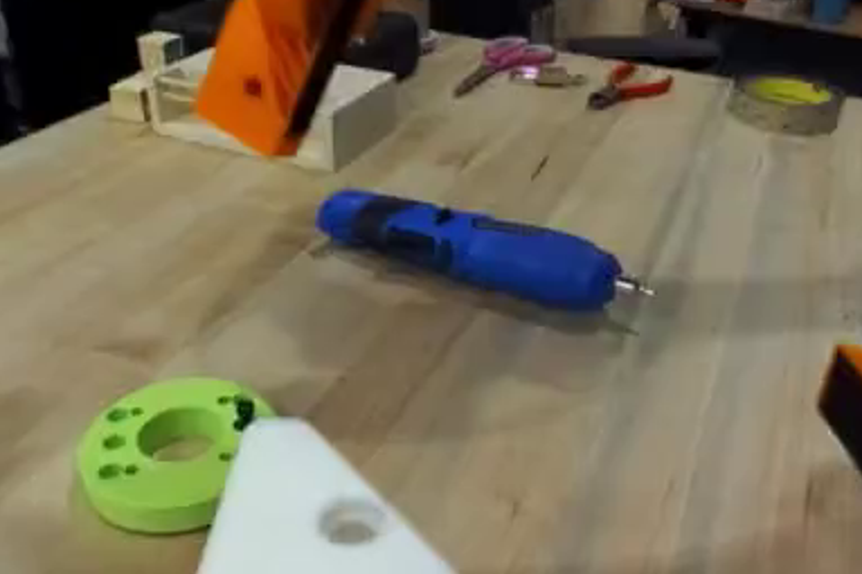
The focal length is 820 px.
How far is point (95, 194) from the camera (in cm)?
62.1
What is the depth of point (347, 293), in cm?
52.0
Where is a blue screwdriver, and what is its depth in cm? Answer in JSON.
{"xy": [536, 264], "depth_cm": 49.4}
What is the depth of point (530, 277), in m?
0.50
